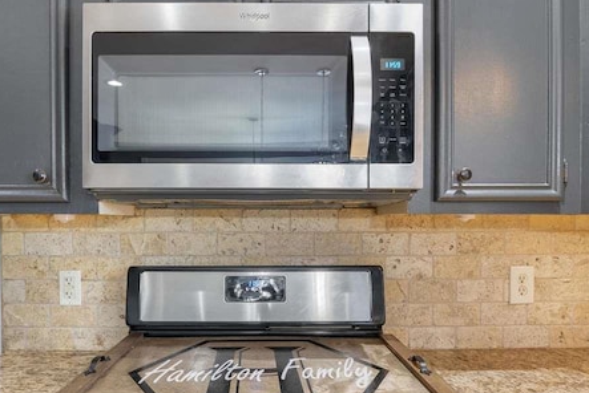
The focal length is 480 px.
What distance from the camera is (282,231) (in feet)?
5.14

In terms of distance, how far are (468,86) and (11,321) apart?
1.54 meters

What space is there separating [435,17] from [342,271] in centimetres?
73

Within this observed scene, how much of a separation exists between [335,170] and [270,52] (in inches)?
12.7

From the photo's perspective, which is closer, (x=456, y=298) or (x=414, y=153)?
(x=414, y=153)

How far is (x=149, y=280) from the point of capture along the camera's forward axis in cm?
141

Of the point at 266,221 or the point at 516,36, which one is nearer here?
the point at 516,36

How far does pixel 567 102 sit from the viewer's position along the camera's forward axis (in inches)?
51.6

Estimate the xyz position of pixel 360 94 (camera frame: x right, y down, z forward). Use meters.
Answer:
(0.15, -0.23, 1.15)

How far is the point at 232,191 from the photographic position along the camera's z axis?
3.88 feet

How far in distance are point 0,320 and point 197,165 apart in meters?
0.93

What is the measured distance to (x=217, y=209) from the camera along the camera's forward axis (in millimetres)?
1550

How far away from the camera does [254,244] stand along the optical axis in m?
1.56

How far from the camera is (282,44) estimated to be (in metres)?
1.18

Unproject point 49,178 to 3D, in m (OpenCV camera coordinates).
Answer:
(-0.63, -0.05, 1.20)

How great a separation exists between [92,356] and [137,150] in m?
0.74

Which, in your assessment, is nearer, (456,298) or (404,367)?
(404,367)

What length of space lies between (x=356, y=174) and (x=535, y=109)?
509 mm

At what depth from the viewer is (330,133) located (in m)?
1.17

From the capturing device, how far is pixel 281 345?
1.34 metres

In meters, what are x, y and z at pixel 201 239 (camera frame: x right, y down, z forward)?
(-0.30, 0.14, 1.55)
